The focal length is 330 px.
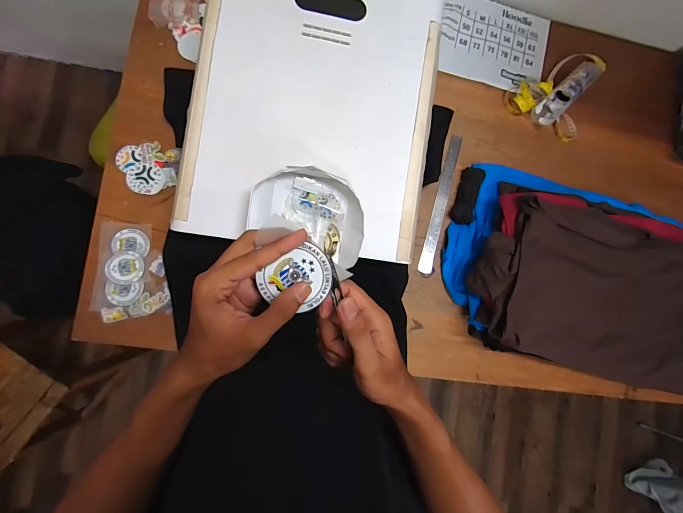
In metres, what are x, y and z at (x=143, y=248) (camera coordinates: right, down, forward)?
(-0.398, -0.017, 0.665)

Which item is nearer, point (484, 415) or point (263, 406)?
point (263, 406)

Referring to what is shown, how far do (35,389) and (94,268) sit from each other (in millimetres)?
488

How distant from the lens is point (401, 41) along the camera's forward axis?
0.58m

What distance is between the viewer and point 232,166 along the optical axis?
21.63 inches

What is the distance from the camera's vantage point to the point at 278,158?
564 mm

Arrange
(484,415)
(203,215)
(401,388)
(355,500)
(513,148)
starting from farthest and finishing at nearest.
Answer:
(484,415)
(513,148)
(203,215)
(355,500)
(401,388)

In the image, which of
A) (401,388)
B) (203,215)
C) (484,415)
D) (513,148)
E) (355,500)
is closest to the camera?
(401,388)

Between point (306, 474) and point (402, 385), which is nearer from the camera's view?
point (402, 385)

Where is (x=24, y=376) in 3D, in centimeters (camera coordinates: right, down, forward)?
(-81.3, 30.8, 85.0)

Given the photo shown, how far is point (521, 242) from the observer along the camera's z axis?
0.64 m

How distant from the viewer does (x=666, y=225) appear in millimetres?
740

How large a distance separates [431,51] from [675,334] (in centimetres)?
75.9

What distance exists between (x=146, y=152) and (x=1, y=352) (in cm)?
69.0

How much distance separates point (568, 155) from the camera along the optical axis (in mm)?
810

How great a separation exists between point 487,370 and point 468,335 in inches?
3.62

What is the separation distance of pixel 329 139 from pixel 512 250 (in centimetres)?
41.0

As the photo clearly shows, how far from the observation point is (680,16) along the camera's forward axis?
826 millimetres

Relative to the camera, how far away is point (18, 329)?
3.126ft

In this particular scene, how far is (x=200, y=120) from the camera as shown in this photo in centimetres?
53.8

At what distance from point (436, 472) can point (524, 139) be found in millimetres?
752

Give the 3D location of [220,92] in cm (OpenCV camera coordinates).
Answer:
(-19.8, -26.7, 54.1)

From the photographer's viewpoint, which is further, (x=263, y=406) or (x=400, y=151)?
(x=400, y=151)
